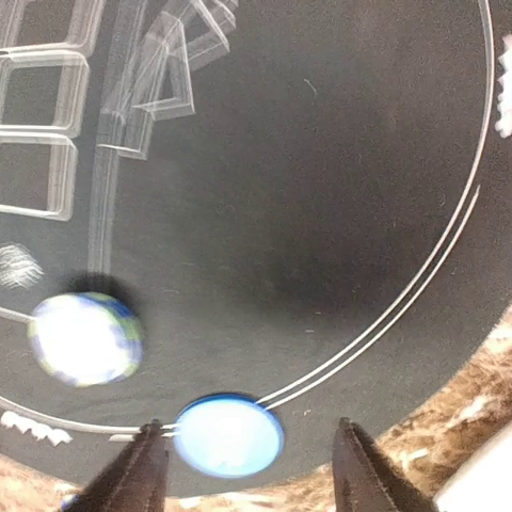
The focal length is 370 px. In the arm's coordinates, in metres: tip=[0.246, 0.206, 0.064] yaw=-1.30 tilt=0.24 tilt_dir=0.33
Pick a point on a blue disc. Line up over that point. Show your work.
Blue disc: at (230, 437)
Spot straight below the gripper: (252, 355)
Gap right in the image ≈ -0.011 m
Gap up in the image ≈ -0.042 m
Image right, in the arm's axes = (cos(yaw), sin(yaw)) = (cos(-1.30), sin(-1.30)) = (0.267, -0.964)
Image up, in the arm's axes = (-sin(yaw), cos(yaw)) = (0.964, 0.267)
Move = gap right × image right + gap up × image up = -0.011 × (0.267, -0.964) + (-0.042) × (0.964, 0.267) = (-0.043, -0.001) m
Target = tip + move = (0.246, 0.206) + (-0.043, -0.001) = (0.203, 0.205) m
Distance to move = √((-0.043)² + (-0.001)²) = 0.043 m
Lined up to begin with (within 0.02 m)? 0.043 ≥ 0.02, so no
